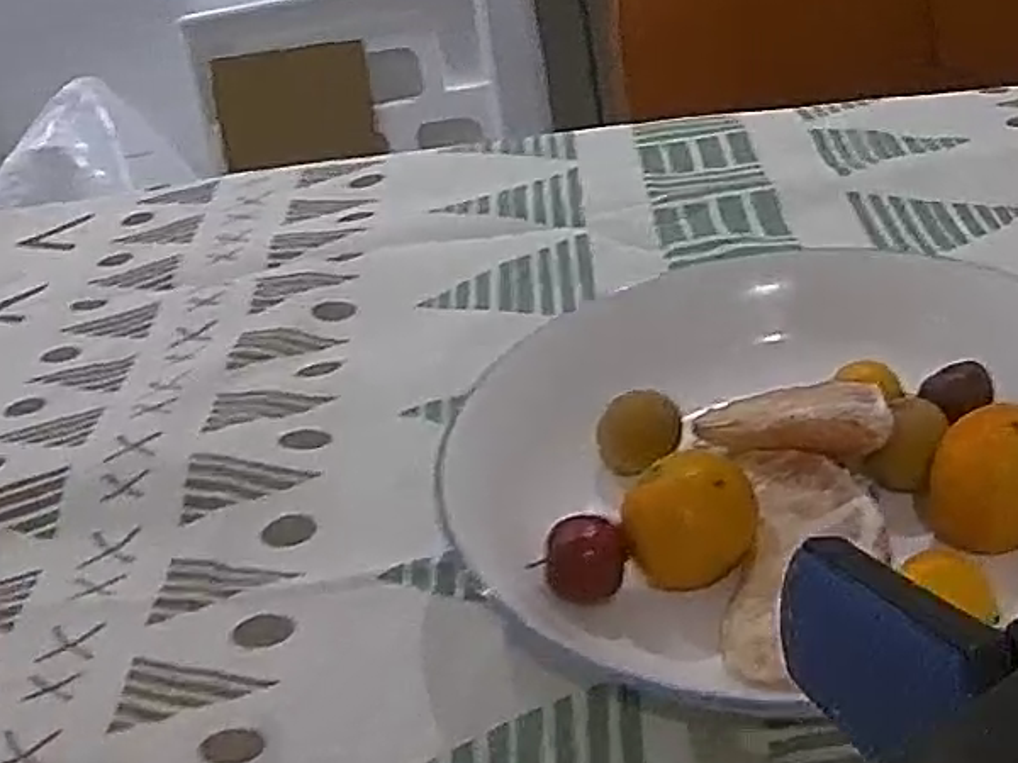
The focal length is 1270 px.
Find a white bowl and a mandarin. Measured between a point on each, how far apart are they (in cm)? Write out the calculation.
White bowl: at (777, 309), depth ~ 40.6 cm
Mandarin: at (693, 516), depth ~ 31.8 cm
Offset in the image plane ~ 7.1 cm
Depth offset = 40.6 - 31.8 = 8.8 cm
Total distance = sqrt(offset in the image plane**2 + depth offset**2) = sqrt(7.1**2 + 8.8**2) = 11.3 cm
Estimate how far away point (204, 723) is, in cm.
32.7
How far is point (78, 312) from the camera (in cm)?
58.3
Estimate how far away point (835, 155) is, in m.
0.57
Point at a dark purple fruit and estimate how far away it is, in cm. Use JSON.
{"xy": [956, 389], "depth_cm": 34.6}
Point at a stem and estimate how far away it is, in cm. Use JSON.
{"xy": [550, 562], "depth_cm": 32.5}
